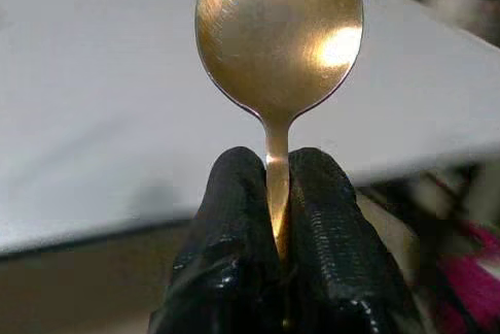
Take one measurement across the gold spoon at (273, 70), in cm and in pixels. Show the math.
Real size ~ 4.0 cm
Edge pixels: (196, 43), (334, 92)
Size in the image = sqrt((334 - 196)**2 + (92 - 43)**2) = 146 px
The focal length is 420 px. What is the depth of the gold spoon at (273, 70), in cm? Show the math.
Depth = focal length * real size / size in the image = 420 * 4.0 / 146 = 11.5 cm
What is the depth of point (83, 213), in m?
0.269
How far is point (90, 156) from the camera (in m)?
0.309
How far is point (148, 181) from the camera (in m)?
0.291
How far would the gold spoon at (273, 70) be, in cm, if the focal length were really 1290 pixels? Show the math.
Depth = focal length * real size / size in the image = 1290 * 4.0 / 146 = 35.3 cm
